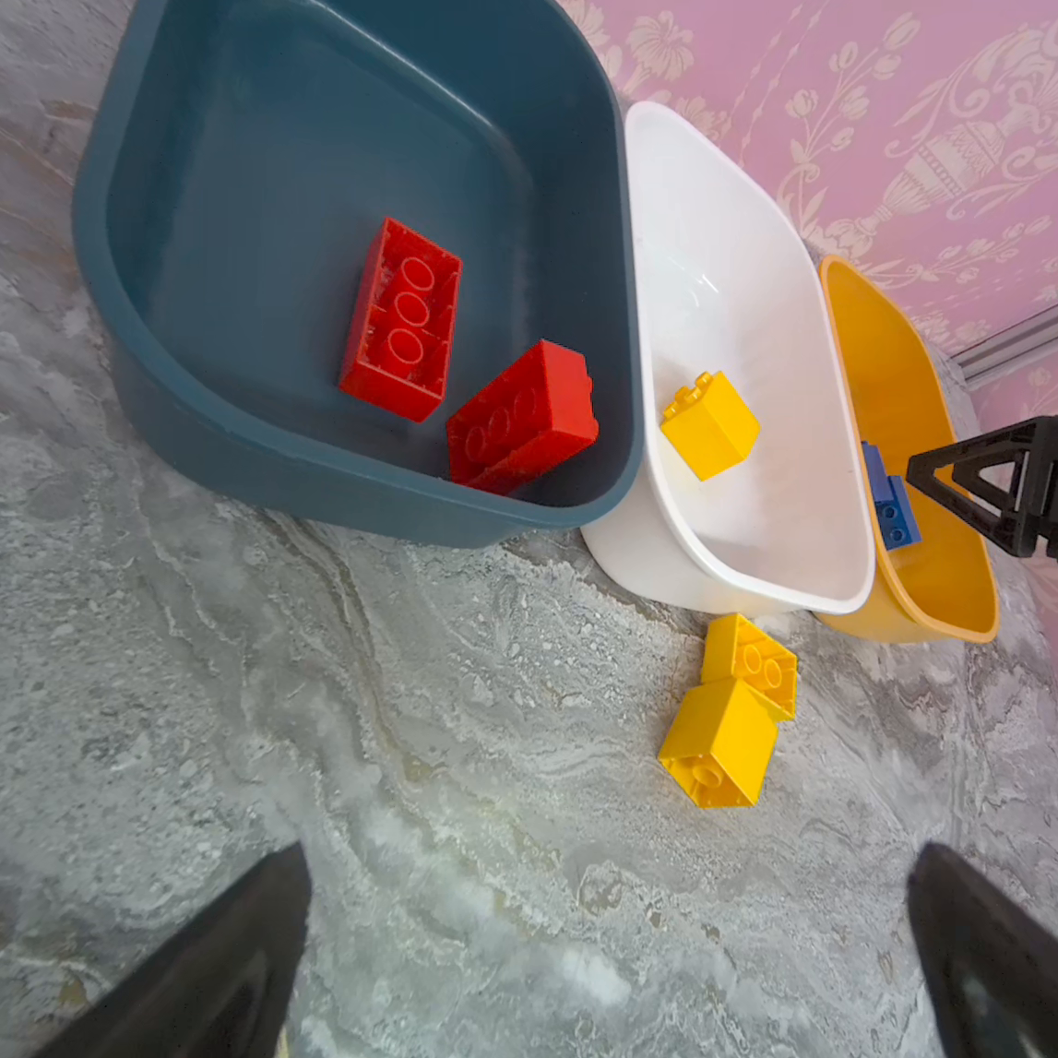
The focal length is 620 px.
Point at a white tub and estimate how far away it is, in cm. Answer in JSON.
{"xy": [754, 540], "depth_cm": 36.4}
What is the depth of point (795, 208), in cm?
58.5
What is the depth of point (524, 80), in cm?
30.0
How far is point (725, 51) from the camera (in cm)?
44.9
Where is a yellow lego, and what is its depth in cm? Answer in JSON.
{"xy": [711, 425], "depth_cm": 32.5}
